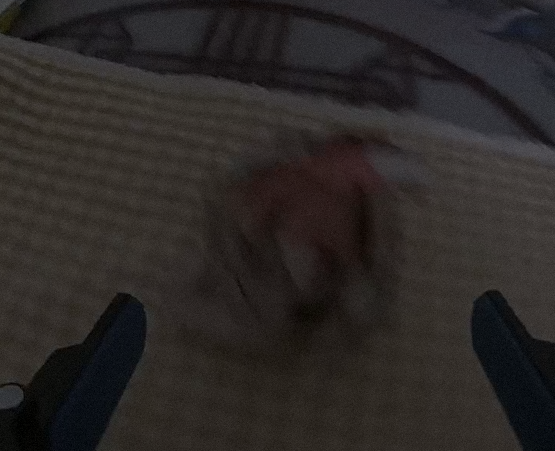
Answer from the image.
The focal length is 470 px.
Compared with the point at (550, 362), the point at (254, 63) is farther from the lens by 175 millimeters.
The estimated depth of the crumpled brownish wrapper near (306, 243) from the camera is 124 millimeters.
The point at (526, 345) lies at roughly 85 millimeters from the camera.
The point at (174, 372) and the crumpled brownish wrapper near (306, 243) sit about 74 millimeters from each other.
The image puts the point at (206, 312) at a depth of 151 millimeters.
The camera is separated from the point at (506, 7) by 310 millimeters.
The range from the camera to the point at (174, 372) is 160 millimeters.
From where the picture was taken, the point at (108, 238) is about 187 millimeters away.
